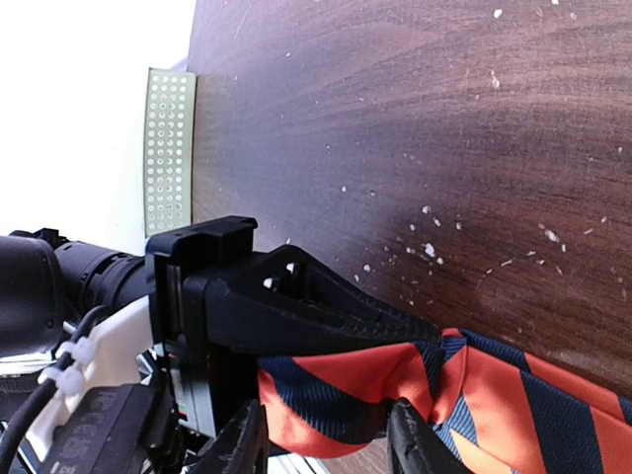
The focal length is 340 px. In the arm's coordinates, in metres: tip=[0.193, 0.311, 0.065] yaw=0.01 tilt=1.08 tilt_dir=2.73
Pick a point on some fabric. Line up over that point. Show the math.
Fabric: pixel (510, 412)
Spot straight below the gripper: (326, 414)
Gap right in the image ≈ 0.034 m
Gap up in the image ≈ -0.003 m
Image right, in the arm's axes = (cos(yaw), sin(yaw)) = (cos(0.01), sin(0.01)) = (1.000, 0.010)
Image up, in the arm's axes = (-sin(yaw), cos(yaw)) = (-0.010, 1.000)
Move = gap right × image right + gap up × image up = 0.034 × (1.000, 0.010) + (-0.003) × (-0.010, 1.000) = (0.034, -0.003) m
Target = tip + move = (0.193, 0.311) + (0.034, -0.003) = (0.227, 0.308) m
Distance to move = √(0.034² + (-0.003)²) = 0.034 m
Lined up before moving (within 0.02 m)? 0.034 ≥ 0.02, so no
